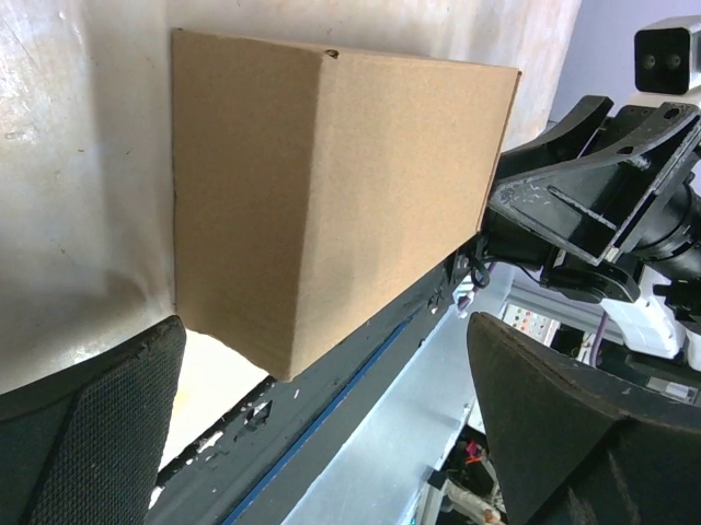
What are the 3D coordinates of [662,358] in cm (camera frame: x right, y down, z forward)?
(36.2, 11.2, 56.4)

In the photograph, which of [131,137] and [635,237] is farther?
[635,237]

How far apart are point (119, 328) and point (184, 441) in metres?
0.07

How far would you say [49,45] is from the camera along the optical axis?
99mm

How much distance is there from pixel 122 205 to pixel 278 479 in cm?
19.8

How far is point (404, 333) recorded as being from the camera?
385 mm

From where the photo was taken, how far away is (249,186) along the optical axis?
0.13 m

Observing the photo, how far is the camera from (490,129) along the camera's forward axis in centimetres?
23.5

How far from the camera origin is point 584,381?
0.10 metres

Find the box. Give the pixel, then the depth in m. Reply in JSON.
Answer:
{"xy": [328, 197], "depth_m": 0.125}

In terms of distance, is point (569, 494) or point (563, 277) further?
point (563, 277)

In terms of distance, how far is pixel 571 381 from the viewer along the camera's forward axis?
0.320ft

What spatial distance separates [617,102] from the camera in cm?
64.3

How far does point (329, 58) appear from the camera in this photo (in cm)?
10.7

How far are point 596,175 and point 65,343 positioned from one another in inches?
11.00

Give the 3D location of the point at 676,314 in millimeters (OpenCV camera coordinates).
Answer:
(259, 42, 387)

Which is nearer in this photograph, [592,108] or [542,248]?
[592,108]

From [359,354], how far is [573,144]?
0.663 feet
